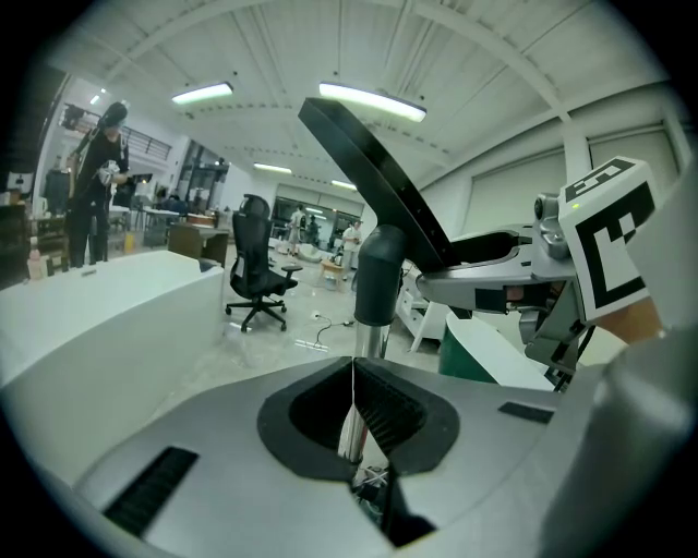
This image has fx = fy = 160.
The camera sees point <261, 191> at a depth of 437 cm.
The direct distance between point <297, 133> and point <438, 196> works out to 315 cm.
The range from the camera to point <346, 287> is 354 cm.
Taking point <476, 160> as the reference, point <438, 196> is farther away by 97 cm.
Measured from the camera, point <387, 196> is 12 cm away.
The distance between the lens and point <237, 372> is 87 cm.
Looking through the camera, point <297, 133> is about 267 cm away.
As the crow flies, point <387, 196> to point <261, 191> is 569 cm.
